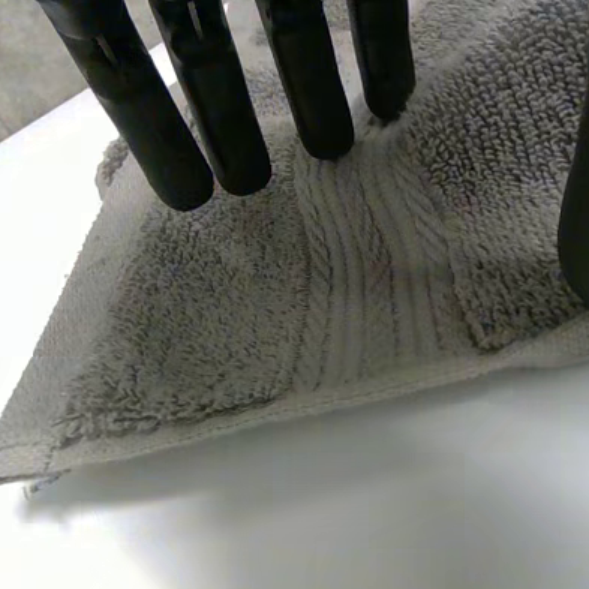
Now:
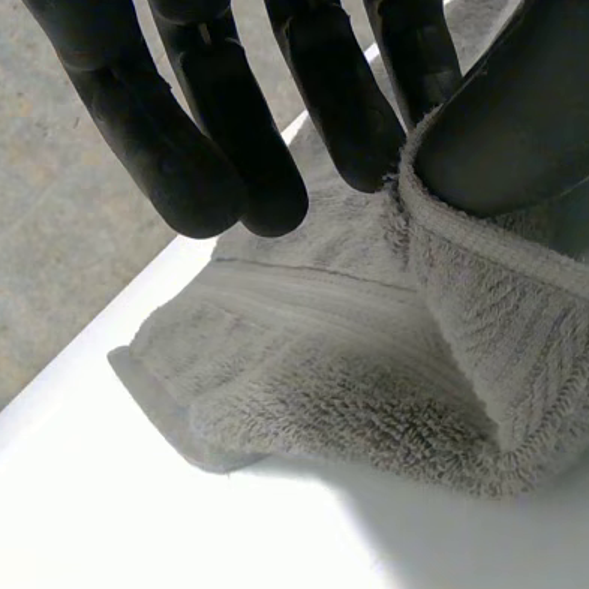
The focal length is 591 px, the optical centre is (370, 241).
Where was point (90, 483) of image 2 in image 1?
out of view
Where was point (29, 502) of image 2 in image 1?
out of view
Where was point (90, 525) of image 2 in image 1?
out of view
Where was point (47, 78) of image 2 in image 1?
out of view
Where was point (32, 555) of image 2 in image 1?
out of view
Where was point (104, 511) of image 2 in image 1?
out of view
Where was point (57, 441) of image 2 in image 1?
out of view
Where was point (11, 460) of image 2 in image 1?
out of view
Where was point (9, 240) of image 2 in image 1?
out of view
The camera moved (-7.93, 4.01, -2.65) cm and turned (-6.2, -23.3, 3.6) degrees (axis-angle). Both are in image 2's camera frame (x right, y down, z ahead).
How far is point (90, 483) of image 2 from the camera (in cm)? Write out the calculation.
In image 1: out of view, so can't triangulate
Depth: about 33.4 cm
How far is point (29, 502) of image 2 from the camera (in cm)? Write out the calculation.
In image 1: out of view, so can't triangulate
Depth: about 37.2 cm
